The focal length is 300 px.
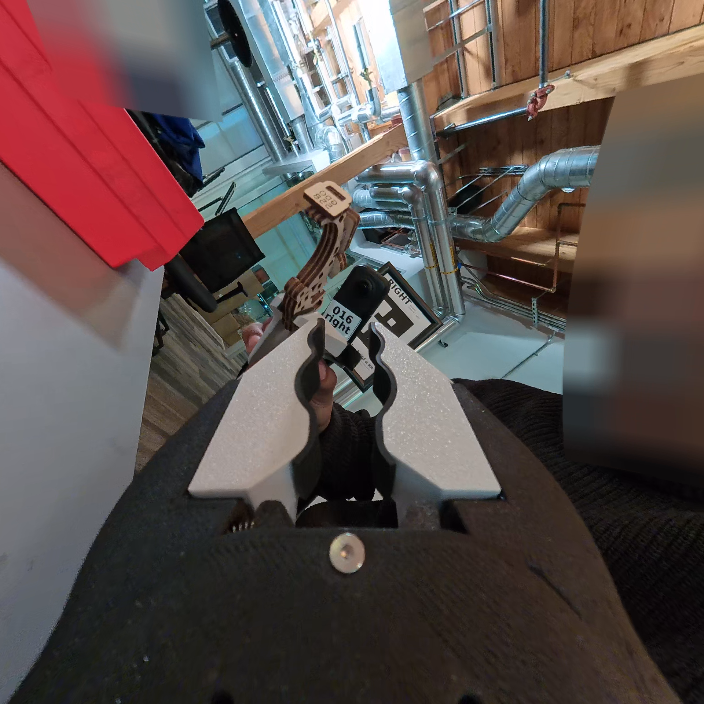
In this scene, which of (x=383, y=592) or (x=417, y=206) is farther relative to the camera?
(x=417, y=206)

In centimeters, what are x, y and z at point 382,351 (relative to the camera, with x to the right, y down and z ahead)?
(1.1, 0.0, 10.9)

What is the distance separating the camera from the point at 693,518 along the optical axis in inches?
8.26

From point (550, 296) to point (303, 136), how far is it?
425.5 centimetres

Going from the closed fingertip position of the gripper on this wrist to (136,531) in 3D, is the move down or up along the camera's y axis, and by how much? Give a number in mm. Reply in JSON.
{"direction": "down", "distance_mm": 49}

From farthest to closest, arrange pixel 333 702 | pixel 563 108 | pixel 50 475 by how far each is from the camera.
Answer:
1. pixel 563 108
2. pixel 50 475
3. pixel 333 702

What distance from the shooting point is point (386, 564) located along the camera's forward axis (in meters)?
0.049

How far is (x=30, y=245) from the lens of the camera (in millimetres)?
197

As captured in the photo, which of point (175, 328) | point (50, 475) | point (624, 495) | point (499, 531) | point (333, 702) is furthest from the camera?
point (175, 328)

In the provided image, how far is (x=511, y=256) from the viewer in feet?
9.340

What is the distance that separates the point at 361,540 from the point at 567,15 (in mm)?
3186

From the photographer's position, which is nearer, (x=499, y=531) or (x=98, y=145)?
(x=499, y=531)

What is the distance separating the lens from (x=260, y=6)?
372.3 cm

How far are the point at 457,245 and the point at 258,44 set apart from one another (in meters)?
3.805

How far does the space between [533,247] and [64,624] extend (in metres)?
3.339

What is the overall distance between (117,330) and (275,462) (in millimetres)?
232

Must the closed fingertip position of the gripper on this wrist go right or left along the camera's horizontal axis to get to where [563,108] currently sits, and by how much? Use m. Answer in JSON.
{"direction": "right", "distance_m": 1.578}

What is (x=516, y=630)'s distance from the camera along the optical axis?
0.138 ft

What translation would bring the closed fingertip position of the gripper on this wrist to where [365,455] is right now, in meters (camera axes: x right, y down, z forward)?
(0.017, 0.153, 0.243)

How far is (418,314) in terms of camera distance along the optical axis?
86.1cm

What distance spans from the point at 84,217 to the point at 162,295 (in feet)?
6.756

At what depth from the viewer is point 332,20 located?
2911 millimetres

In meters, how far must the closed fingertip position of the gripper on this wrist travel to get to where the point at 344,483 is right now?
0.286

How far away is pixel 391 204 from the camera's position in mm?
3213

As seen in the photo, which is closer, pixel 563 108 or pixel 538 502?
pixel 538 502

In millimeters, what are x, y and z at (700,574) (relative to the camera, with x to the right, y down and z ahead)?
(218, 139, 184)

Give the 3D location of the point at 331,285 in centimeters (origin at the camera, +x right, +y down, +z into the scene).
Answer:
(-28.1, -89.9, 401.0)
